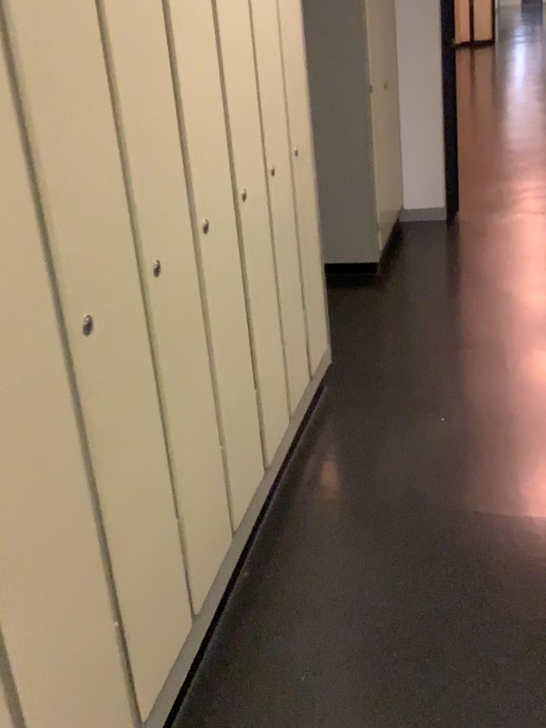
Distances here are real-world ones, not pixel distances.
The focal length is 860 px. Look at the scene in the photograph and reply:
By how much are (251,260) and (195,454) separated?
2.12ft

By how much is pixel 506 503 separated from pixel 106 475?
4.68ft

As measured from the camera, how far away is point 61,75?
1.32 metres

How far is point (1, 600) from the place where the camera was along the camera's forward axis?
118 centimetres

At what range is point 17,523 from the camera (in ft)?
4.01

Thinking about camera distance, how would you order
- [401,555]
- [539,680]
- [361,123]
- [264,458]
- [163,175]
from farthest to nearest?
[361,123], [264,458], [401,555], [539,680], [163,175]

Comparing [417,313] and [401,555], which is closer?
[401,555]

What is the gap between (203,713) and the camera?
6.29 ft

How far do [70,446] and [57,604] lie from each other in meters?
0.24

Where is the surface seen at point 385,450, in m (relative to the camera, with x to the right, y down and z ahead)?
(0.37, 0.28, 2.89)

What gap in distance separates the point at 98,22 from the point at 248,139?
90 centimetres

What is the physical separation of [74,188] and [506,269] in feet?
11.5

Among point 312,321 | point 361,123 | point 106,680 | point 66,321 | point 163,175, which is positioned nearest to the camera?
point 66,321

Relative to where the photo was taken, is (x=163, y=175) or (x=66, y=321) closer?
(x=66, y=321)

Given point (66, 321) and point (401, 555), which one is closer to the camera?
point (66, 321)

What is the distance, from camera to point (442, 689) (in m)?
1.91

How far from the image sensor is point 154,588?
172 cm

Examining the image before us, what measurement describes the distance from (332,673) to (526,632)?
0.46 m

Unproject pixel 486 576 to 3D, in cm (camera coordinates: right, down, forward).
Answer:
(54, 54, 225)

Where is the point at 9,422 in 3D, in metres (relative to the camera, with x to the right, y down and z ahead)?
(-0.36, 0.08, 1.20)

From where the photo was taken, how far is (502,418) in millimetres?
3019

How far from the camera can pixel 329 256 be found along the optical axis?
15.3ft

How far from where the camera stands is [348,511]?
8.49 feet
